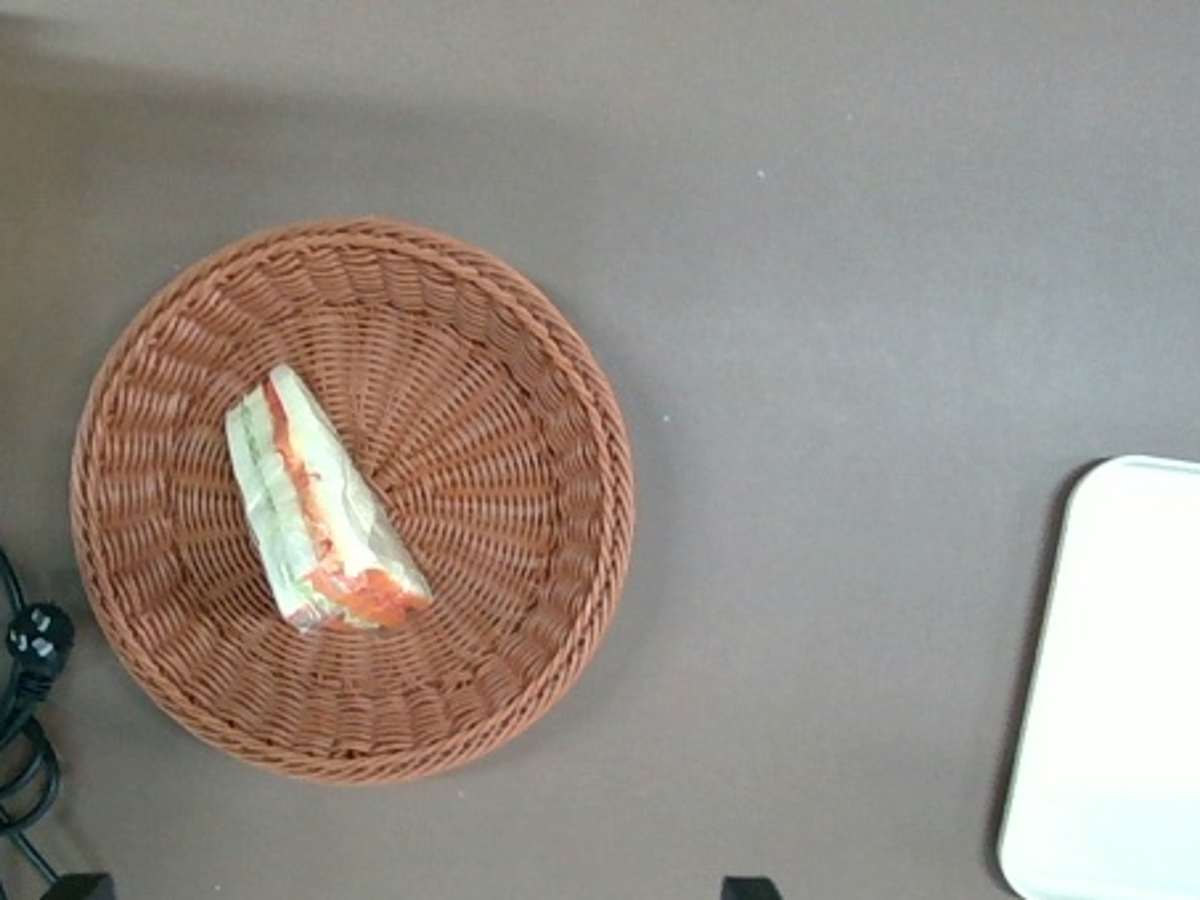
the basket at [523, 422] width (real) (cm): 29.5
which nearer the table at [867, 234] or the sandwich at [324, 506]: sandwich
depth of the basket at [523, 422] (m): 0.568
